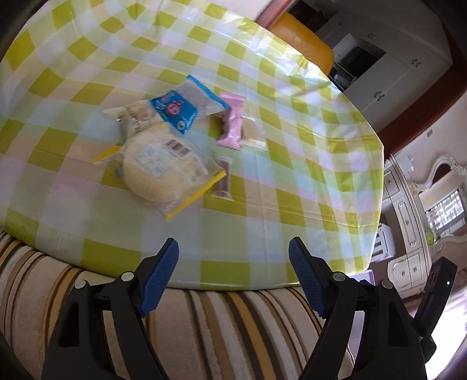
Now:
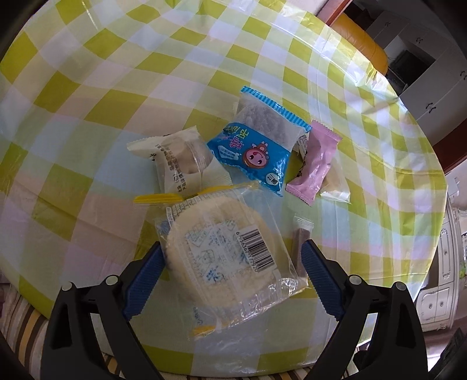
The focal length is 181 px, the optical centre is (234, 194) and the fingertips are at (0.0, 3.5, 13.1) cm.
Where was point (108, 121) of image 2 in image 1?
[88, 101]
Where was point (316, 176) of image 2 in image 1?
[234, 130]
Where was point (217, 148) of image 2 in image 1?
[155, 102]
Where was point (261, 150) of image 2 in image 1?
[177, 104]
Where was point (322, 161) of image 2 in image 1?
[236, 118]
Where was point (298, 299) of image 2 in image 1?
[227, 214]
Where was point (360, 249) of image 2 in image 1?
[286, 189]
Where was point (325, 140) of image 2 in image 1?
[233, 102]
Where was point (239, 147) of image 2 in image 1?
[167, 101]
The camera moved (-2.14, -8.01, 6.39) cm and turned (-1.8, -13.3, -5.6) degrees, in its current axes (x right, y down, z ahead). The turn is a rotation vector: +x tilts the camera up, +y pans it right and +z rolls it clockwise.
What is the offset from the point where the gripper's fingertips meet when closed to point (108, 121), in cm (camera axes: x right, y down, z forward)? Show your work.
Same point in image 1: (88, 101)
Lens distortion: too large to triangulate
Depth by eye ≈ 13.8 cm
Right of the camera ≈ -12.7 cm
Down from the camera ≈ -7.3 cm
Offset = (right, down, depth) - fingertips = (-12.7, -7.3, 13.8) - (0.0, 3.5, 13.1) = (-12.7, -10.8, 0.7) cm
If I closed now, would that point be between the fingertips? no
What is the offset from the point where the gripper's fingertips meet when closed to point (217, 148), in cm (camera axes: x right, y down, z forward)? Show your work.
Same point in image 1: (155, 102)
Lens distortion: too large to triangulate
Depth by eye ≈ 14.8 cm
Right of the camera = (x - centre x) · depth / focal length = (217 - 234) · 14.8 / 181 = -1.4 cm
Down from the camera = (y - centre y) · depth / focal length = (148 - 194) · 14.8 / 181 = -3.8 cm
Offset = (right, down, depth) - fingertips = (-1.4, -3.8, 14.8) - (0.0, 3.5, 13.1) = (-1.4, -7.3, 1.7) cm
If I closed now, would that point be between the fingertips? no
